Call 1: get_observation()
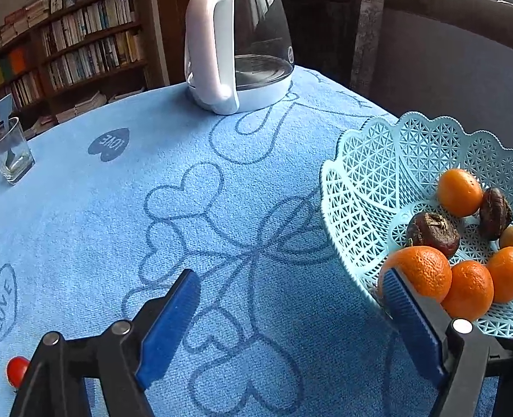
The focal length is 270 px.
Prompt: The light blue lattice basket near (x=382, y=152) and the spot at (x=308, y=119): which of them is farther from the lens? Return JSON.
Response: {"answer": "spot at (x=308, y=119)"}

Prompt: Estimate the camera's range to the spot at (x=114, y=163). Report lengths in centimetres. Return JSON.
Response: {"answer_cm": 28.0}

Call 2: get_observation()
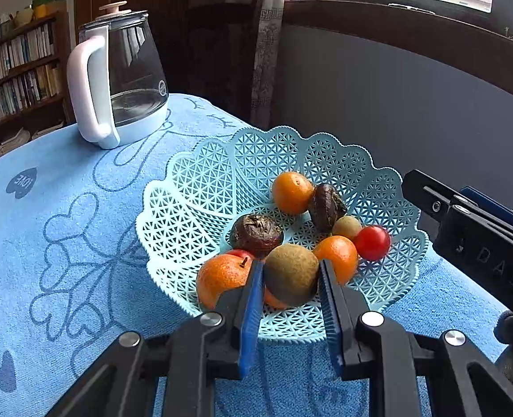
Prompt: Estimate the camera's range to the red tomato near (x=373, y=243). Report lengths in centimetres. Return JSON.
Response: {"answer_cm": 18.8}

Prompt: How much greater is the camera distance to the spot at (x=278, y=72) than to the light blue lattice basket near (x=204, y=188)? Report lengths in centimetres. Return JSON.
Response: {"answer_cm": 84.4}

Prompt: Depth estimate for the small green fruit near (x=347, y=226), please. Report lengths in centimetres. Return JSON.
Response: {"answer_cm": 21.1}

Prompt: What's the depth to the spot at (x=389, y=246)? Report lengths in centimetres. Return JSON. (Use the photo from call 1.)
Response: {"answer_cm": 18.1}

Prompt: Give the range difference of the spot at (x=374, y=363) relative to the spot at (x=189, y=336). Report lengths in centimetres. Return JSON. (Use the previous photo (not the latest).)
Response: {"answer_cm": -2.4}

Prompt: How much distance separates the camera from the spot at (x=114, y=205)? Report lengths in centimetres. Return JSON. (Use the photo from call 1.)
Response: {"answer_cm": 23.2}

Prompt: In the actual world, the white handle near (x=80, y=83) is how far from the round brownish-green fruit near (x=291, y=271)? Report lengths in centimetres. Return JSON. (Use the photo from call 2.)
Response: {"answer_cm": 31.0}

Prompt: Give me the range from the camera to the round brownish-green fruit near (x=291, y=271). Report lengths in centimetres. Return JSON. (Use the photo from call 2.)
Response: {"answer_cm": 11.0}

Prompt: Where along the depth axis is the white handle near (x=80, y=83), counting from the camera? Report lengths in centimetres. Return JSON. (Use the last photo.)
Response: {"answer_cm": 24.6}

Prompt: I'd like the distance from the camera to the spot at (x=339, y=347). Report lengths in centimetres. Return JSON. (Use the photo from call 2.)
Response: {"answer_cm": 7.0}

